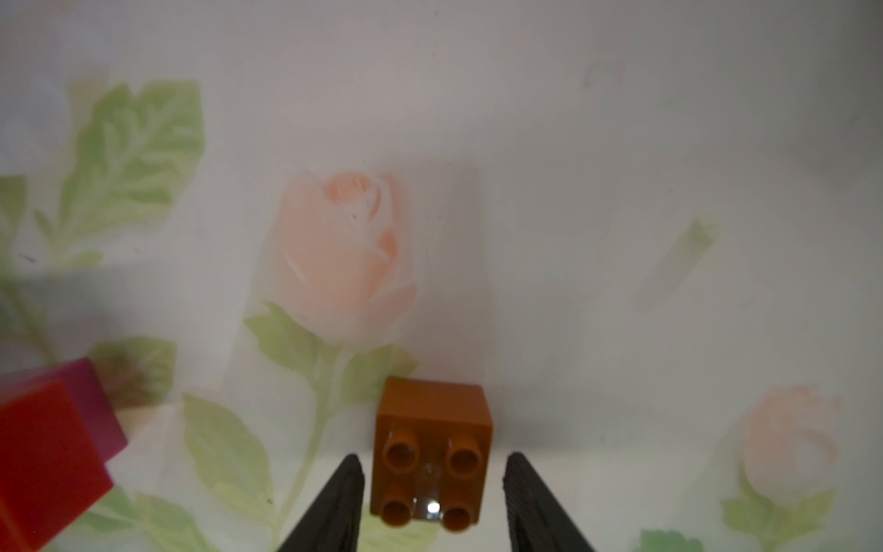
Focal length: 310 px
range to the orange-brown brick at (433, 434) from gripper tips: 18 millimeters.
